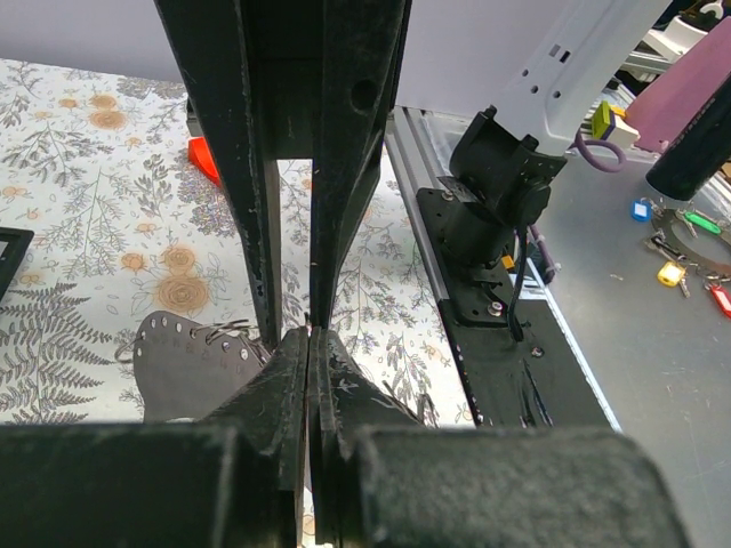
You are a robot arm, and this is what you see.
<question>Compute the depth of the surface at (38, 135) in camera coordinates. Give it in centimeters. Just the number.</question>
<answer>49.4</answer>
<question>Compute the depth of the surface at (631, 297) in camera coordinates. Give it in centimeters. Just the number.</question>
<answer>56.5</answer>
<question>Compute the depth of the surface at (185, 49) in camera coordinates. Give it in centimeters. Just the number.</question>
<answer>12.0</answer>
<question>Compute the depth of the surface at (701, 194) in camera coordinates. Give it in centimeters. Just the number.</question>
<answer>78.7</answer>
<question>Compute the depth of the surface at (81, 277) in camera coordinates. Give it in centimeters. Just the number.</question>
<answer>38.7</answer>
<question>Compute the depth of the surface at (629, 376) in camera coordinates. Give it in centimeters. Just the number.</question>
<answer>47.9</answer>
